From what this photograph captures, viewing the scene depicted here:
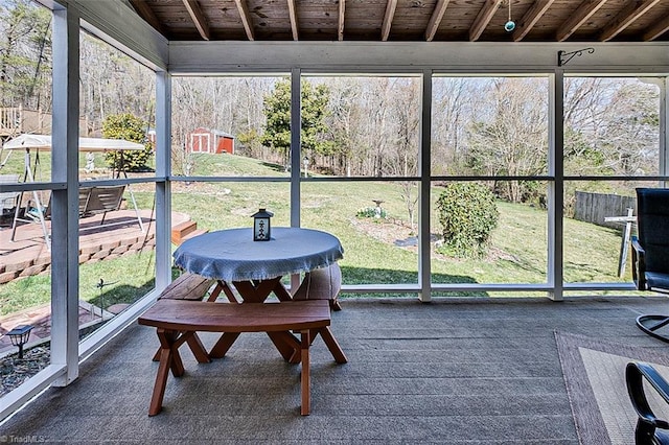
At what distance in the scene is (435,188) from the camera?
4023 millimetres

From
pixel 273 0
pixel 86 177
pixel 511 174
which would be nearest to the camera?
pixel 86 177

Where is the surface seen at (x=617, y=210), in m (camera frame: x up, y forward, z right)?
(0.13, 4.13, 3.08)

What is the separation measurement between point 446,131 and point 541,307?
2044 mm

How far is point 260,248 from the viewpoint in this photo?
2.52 metres

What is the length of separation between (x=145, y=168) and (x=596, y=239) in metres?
4.78

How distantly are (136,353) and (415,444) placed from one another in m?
2.07

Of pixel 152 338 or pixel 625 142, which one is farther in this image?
pixel 625 142

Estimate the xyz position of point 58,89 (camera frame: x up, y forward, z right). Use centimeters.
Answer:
(83, 235, -171)

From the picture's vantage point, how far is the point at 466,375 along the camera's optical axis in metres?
2.47

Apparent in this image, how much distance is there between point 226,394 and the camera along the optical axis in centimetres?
226

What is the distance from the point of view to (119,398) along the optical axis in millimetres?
2203

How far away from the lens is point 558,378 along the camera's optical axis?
2426 mm

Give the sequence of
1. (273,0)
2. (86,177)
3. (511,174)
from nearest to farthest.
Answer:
(86,177) < (273,0) < (511,174)

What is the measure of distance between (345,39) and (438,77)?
1045mm

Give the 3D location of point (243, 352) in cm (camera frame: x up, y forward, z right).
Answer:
(-96, 280, -68)

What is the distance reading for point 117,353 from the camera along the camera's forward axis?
109 inches

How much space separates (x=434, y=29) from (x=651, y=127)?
2631mm

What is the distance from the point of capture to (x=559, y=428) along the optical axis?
194 centimetres

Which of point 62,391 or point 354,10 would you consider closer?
point 62,391

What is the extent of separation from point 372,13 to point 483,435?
3551 millimetres

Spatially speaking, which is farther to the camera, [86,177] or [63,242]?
[86,177]

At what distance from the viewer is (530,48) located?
3.88 m
